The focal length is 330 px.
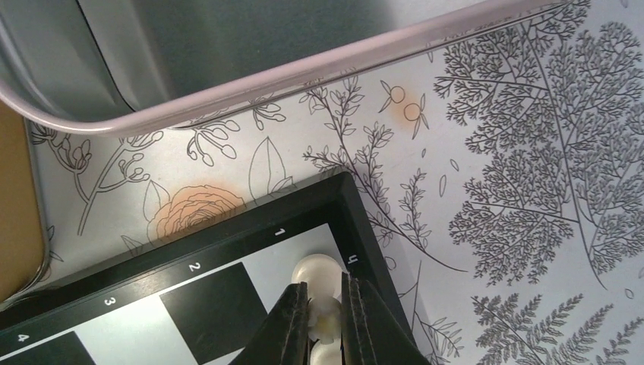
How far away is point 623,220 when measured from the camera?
0.15 m

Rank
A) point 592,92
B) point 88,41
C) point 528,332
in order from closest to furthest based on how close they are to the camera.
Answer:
point 88,41 → point 592,92 → point 528,332

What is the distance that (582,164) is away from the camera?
0.454 ft

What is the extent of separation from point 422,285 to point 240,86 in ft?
0.38

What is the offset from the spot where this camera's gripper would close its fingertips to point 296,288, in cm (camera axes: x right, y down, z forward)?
(-0.9, -0.7, -0.9)

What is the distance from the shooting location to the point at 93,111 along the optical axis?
81mm

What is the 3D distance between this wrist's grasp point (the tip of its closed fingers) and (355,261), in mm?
25

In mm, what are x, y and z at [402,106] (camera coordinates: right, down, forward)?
(30, -31, 125)

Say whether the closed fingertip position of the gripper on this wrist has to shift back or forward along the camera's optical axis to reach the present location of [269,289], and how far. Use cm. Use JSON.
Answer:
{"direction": "forward", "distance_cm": 2.1}

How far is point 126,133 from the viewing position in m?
0.07

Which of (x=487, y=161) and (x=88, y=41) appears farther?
(x=487, y=161)

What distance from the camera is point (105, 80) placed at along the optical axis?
4.09 inches

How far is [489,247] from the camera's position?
0.465 ft

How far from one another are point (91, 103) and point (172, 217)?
0.05 m

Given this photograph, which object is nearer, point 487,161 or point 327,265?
point 327,265

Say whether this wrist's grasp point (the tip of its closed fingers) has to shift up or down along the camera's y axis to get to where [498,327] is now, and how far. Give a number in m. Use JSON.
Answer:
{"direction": "down", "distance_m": 0.032}

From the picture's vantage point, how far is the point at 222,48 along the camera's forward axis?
0.374ft

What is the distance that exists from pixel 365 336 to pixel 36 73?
90 mm

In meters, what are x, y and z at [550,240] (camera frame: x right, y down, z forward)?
(0.102, 0.025, 0.144)

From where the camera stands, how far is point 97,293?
0.11 meters

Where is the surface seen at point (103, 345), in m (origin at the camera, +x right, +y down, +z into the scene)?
(-0.078, 0.057, 0.114)

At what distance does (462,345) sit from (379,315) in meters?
0.11

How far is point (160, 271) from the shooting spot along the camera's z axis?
0.366 ft

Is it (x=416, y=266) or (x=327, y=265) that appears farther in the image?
(x=416, y=266)

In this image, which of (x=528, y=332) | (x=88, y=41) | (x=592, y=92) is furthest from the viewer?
(x=528, y=332)

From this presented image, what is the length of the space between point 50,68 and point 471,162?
13.9 centimetres

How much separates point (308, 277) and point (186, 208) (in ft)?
0.18
